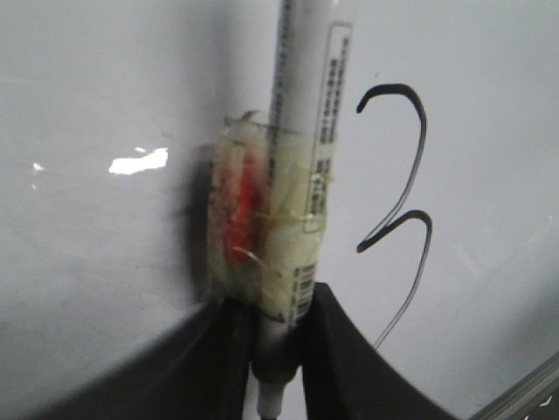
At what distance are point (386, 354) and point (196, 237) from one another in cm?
9.6

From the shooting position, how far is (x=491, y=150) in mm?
170

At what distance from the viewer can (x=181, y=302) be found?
11.4cm

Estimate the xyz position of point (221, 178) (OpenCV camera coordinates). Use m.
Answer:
(-0.013, -0.003, 0.094)

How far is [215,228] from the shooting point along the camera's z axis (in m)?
0.098

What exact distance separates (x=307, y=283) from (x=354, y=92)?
6.2cm

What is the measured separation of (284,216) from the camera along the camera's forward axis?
0.088 m

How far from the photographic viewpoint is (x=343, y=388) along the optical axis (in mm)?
69

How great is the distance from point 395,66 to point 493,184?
0.243ft

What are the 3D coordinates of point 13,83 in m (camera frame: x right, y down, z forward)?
(-0.052, -0.021, 0.085)

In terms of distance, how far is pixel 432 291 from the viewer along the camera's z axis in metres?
0.170

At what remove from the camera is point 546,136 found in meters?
0.189

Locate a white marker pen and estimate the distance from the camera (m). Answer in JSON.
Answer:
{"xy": [301, 175], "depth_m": 0.085}

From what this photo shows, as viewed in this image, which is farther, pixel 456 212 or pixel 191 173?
pixel 456 212

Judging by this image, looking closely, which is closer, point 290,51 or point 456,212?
point 290,51

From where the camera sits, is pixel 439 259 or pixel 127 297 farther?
pixel 439 259

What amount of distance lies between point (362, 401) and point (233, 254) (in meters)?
0.041

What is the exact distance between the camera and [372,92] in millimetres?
132
